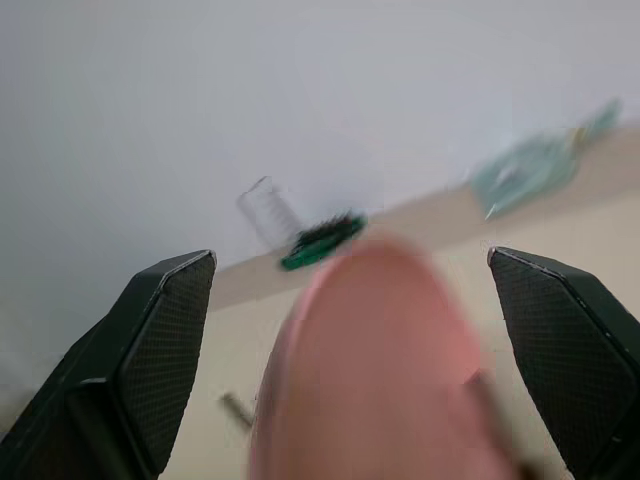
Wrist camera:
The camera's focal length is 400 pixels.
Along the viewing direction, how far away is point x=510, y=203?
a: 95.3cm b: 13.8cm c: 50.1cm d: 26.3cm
c
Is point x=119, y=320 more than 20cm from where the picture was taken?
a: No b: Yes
a
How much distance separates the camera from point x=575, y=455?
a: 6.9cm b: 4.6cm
a
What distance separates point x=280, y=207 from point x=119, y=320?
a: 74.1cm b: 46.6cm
a
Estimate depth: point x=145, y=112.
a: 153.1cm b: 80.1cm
b
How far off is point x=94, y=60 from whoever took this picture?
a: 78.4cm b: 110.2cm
a
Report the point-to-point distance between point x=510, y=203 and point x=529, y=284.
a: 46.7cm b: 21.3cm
a
